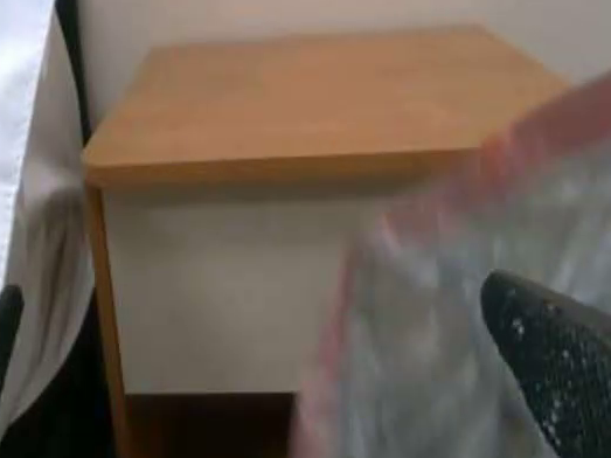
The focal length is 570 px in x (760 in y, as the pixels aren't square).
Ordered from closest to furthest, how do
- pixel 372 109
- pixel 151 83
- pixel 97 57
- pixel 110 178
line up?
pixel 110 178, pixel 372 109, pixel 151 83, pixel 97 57

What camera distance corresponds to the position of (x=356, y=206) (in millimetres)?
441

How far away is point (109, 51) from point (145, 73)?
130 mm

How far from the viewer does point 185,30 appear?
2.324 ft

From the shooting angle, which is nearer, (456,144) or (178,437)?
(456,144)

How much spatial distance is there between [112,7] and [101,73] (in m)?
0.066

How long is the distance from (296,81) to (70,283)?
264 millimetres

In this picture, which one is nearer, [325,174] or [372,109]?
[325,174]

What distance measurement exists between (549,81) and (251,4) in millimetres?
341

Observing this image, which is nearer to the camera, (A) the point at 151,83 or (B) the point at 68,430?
(A) the point at 151,83

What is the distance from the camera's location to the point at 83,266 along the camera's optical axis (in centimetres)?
54.3

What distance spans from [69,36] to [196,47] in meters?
0.159

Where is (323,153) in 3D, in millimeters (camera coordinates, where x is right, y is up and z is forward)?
(11, 40, 415)

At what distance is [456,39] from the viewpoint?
0.679 metres

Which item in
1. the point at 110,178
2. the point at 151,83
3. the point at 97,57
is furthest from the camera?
the point at 97,57

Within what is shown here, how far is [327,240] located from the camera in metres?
0.449

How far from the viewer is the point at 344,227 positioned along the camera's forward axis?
44.6 cm

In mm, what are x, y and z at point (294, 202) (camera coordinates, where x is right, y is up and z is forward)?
(-9, 14, 437)

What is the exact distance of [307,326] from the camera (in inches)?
18.59

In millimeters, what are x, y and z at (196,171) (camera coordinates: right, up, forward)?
(-79, 31, 409)

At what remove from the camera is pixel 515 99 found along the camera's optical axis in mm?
500

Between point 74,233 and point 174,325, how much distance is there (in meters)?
0.149

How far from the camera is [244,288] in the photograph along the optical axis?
458mm
